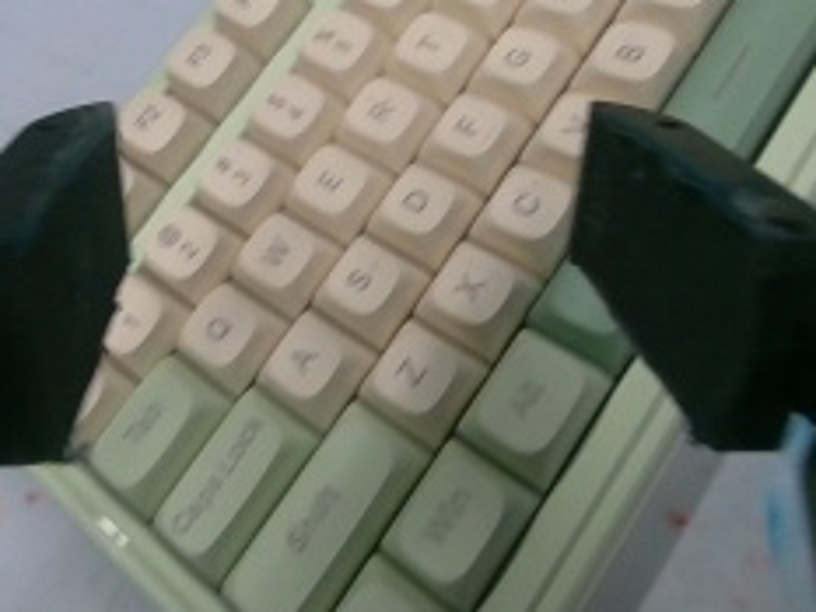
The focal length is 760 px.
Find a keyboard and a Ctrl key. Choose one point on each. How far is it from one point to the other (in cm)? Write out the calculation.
Keyboard: pixel (379, 435), depth ≈ 13.2 cm
Ctrl key: pixel (313, 543), depth ≈ 12.7 cm
Offset across the image ≈ 2.1 cm
Depth offset = 13.2 - 12.7 = 0.5 cm
Distance = √(offset across the image² + depth offset²) = √(2.1² + 0.5²) = 2.2 cm
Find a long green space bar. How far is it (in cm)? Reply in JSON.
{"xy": [793, 61], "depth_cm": 14.0}
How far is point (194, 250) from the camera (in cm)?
15.9
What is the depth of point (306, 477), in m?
0.133
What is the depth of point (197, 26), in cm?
18.8
